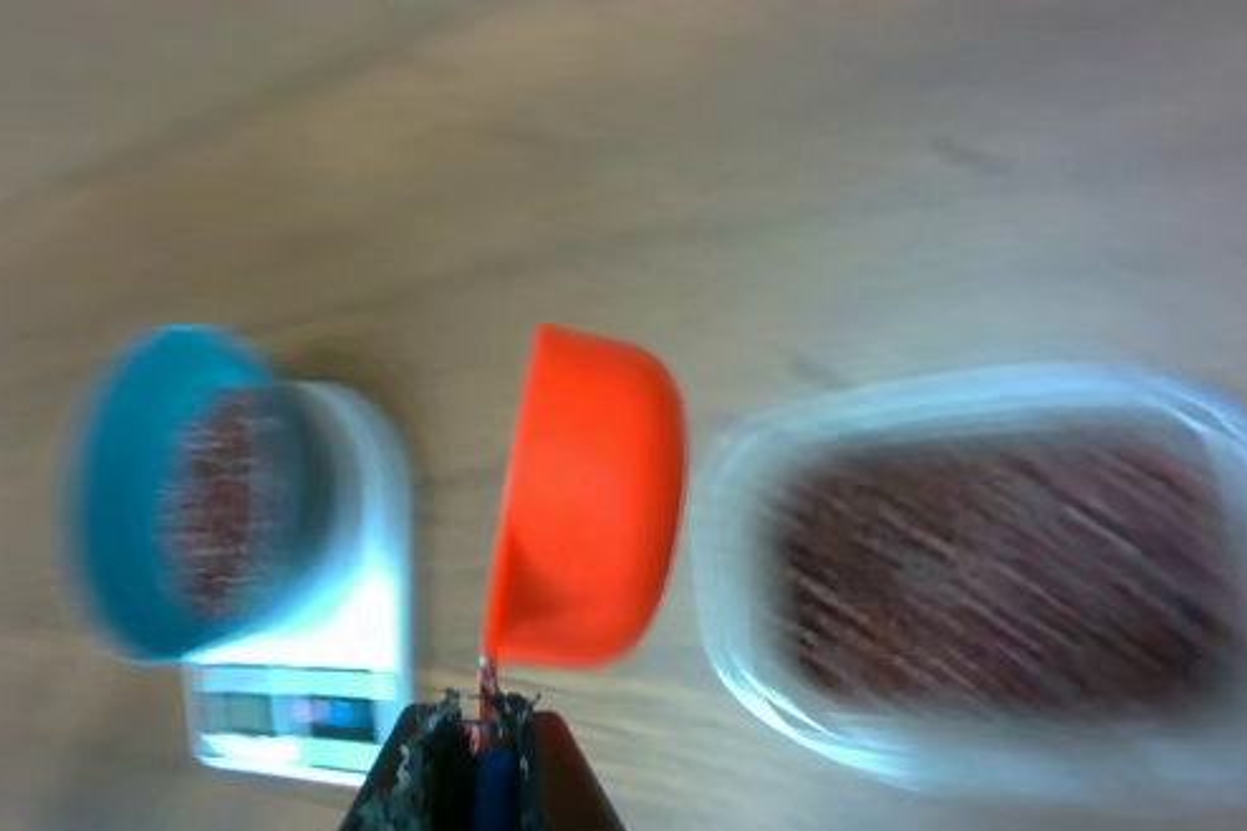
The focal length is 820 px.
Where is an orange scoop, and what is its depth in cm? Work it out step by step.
Pixel: (602, 440)
Endpoints: (566, 666), (616, 342)
Apparent size = √((616 − 566)² + (666 − 342)²) = 328 px
Real size ≈ 5.4 cm
Depth = focal length × real size ÷ apparent size = 820 × 5.4 ÷ 328 = 13.5 cm
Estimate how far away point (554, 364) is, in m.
0.133
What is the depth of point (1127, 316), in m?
0.290
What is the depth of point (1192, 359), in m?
0.278
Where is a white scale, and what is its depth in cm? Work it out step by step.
Pixel: (299, 690)
Endpoints: (262, 770), (396, 437)
Apparent size = √((396 − 262)² + (770 − 437)²) = 359 px
Real size ≈ 20.6 cm
Depth = focal length × real size ÷ apparent size = 820 × 20.6 ÷ 359 = 47.1 cm
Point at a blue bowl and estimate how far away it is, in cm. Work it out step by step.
Pixel: (188, 364)
Endpoints: (177, 657), (196, 327)
Apparent size = √((196 − 177)² + (657 − 327)²) = 331 px
Real size ≈ 17.1 cm
Depth = focal length × real size ÷ apparent size = 820 × 17.1 ÷ 331 = 42.4 cm
